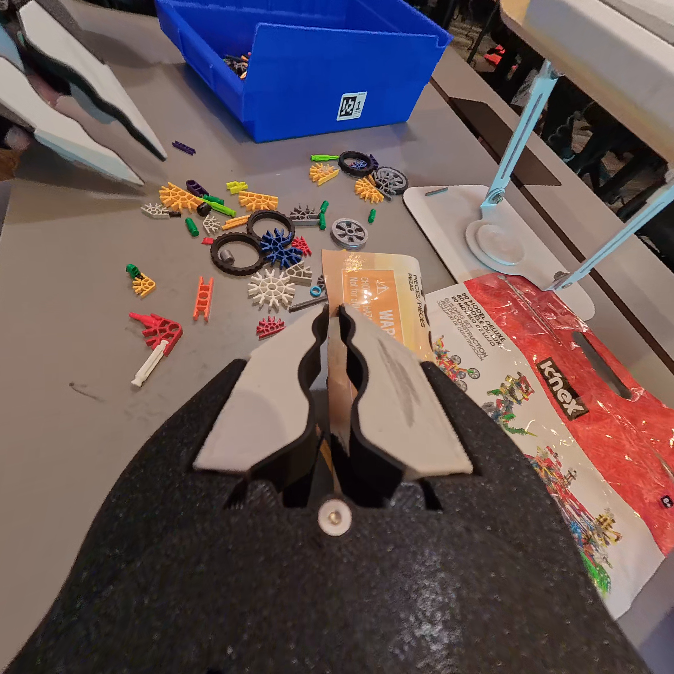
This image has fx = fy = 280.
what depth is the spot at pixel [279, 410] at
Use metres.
0.077 metres.
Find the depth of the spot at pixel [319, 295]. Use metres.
0.246 metres.
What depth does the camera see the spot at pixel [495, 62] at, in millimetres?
2541 millimetres.
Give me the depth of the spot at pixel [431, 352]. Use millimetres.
153 millimetres.
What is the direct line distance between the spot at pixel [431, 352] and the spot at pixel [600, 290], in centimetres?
34.4 centimetres.
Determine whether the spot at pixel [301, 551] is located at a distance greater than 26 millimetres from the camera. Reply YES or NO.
YES.
